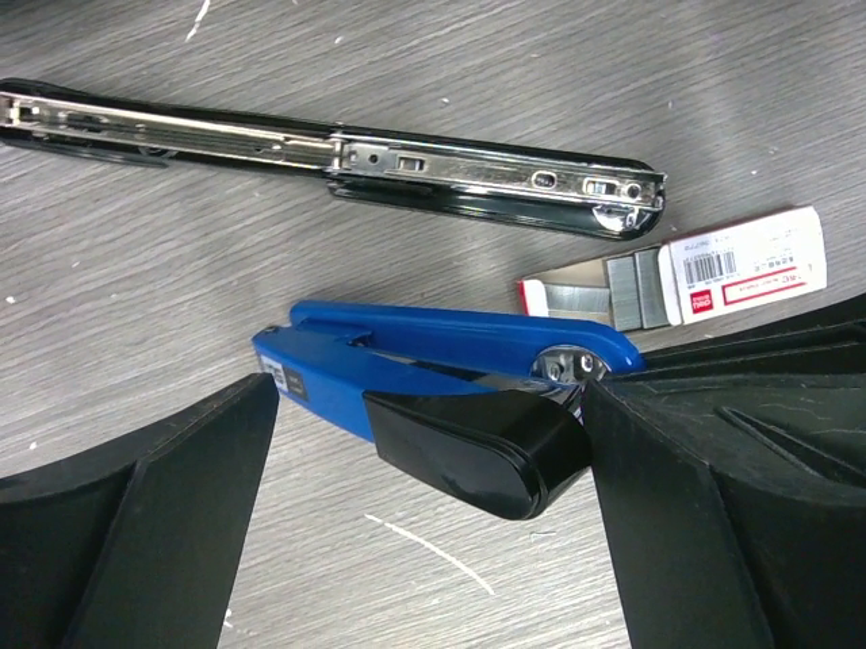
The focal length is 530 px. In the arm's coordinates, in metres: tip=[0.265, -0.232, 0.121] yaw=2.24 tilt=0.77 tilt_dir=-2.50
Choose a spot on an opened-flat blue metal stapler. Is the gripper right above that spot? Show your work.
Opened-flat blue metal stapler: at (464, 398)
Going straight down, the gripper lands at: (425, 386)
Error right in the picture ~ 0.011 m
Error up in the picture ~ -0.002 m
Picture right, in the arm's axes = (cos(yaw), sin(yaw)) = (cos(2.24), sin(2.24)) = (-0.620, 0.784)
Picture up, in the arm's axes = (-sin(yaw), cos(yaw)) = (-0.784, -0.620)
Move = error right * picture right + error up * picture up = 0.011 * (-0.620, 0.784) + (-0.002) * (-0.784, -0.620) = (-0.005, 0.010) m
New position = tip + move = (0.265, -0.232) + (-0.005, 0.010) = (0.260, -0.222) m
Distance to move = sqrt((-0.005)**2 + 0.010**2) = 0.011 m
Lined up (within 0.02 m)? 0.011 < 0.02, so yes
